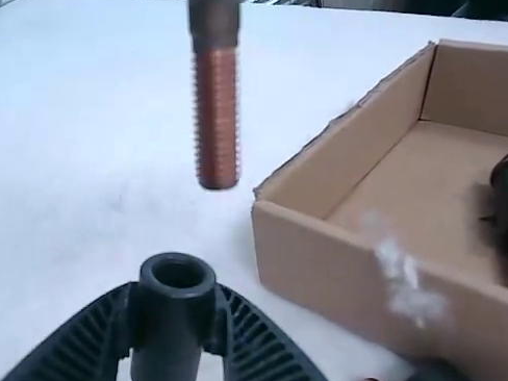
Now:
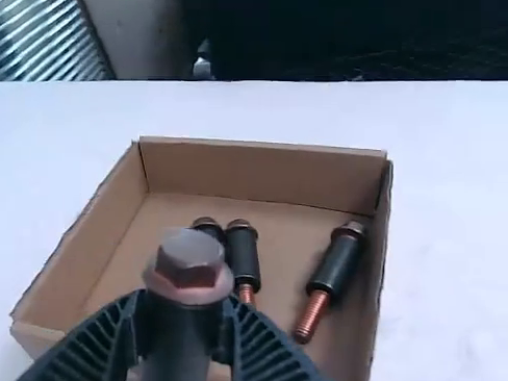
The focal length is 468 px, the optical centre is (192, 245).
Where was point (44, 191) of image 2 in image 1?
[275, 105]
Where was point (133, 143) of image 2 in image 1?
[430, 44]
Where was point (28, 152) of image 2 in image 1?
[260, 70]
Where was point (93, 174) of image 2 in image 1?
[336, 98]
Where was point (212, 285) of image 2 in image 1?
moved
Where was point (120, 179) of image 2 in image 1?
[402, 83]
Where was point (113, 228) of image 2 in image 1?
[377, 142]
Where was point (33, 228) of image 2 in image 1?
[261, 137]
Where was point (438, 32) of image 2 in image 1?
out of view
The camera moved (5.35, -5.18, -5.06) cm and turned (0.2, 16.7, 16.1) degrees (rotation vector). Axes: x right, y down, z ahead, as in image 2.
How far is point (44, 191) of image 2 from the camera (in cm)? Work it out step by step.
In image 1: (275, 105)
Lens distortion: small
Without the rotation = (275, 105) rotated by (-0.2, -16.7, -16.1) degrees = (97, 108)
Shift in y = 108 − 191 = -83 px
Pixels from centre = 108 − 245 = -137 px
Depth = (focal length × move down − pixels from centre × move ahead) ÷ shift = (468 × (-5.18) − (-137) × (-5.06)) ÷ (-83) = (-2424.24 − 693.22) ÷ (-83) = -3117.46 ÷ (-83) = 37.6 cm
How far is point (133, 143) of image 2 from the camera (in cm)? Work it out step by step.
In image 1: (430, 44)
Lens distortion: small
Without the rotation = (430, 44) rotated by (-0.2, -16.7, -16.1) degrees = (221, 26)
Shift in y = 26 − 143 = -117 px
Pixels from centre = 26 − 245 = -219 px
Depth = (focal length × move down − pixels from centre × move ahead) ÷ shift = (468 × (-5.18) − (-219) × (-5.06)) ÷ (-117) = (-2424.24 − 1108.14) ÷ (-117) = -3532.38 ÷ (-117) = 30.2 cm
